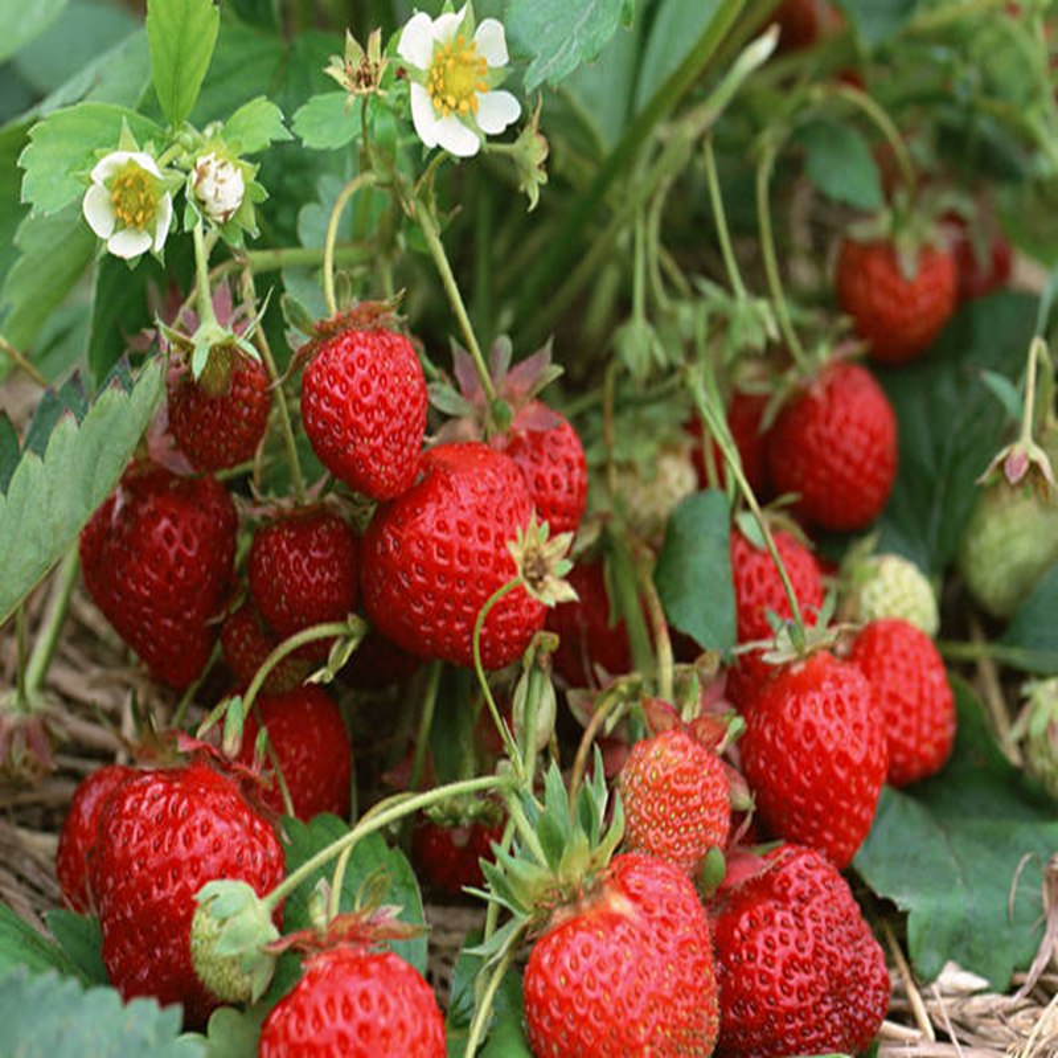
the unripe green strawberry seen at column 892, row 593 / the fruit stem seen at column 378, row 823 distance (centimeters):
17
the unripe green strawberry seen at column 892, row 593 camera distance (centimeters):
51
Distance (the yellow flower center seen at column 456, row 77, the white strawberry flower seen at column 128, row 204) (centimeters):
6
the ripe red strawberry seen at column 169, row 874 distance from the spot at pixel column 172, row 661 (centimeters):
7
